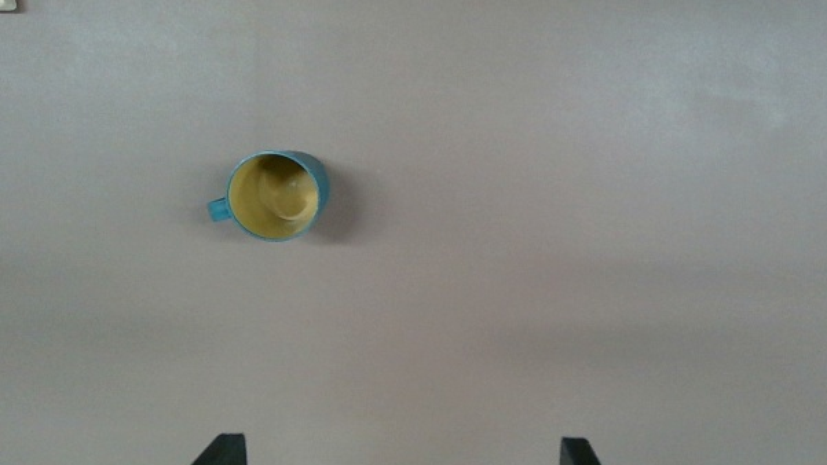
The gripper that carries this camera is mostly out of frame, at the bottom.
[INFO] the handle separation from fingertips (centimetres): 39
